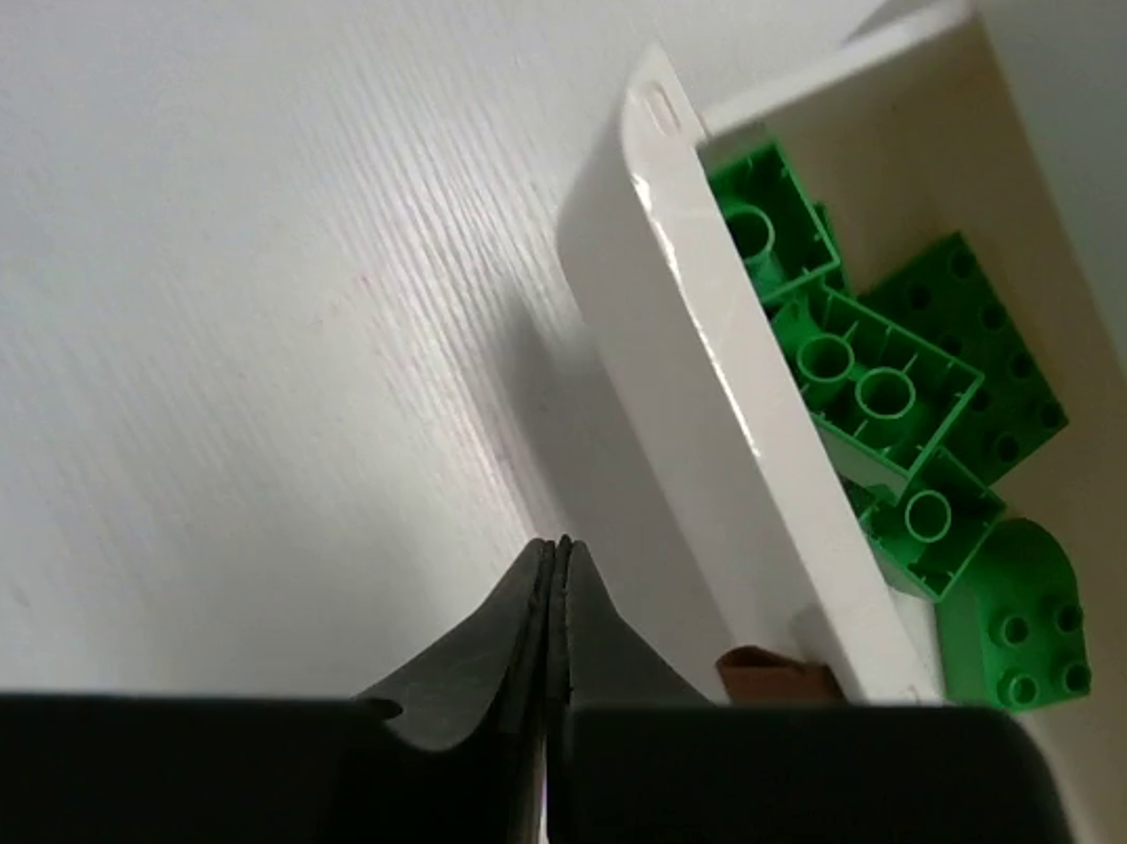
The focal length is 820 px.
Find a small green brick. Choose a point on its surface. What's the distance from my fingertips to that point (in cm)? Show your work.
Where the fingertips would meet: at (556, 560), depth: about 14.9 cm
Small green brick: at (1012, 618), depth: about 21.3 cm
Ahead = object depth - fingertip depth = 21.3 - 14.9 = 6.4 cm
Right of the fingertips: about 11.7 cm
Down from the fingertips: about 2.3 cm
Distance = sqrt(ahead^2 + right^2 + down^2) = sqrt(6.4^2 + 11.7^2 + 2.3^2) = 13.5 cm
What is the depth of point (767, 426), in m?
0.150
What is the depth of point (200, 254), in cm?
26.9
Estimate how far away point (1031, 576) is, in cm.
21.6
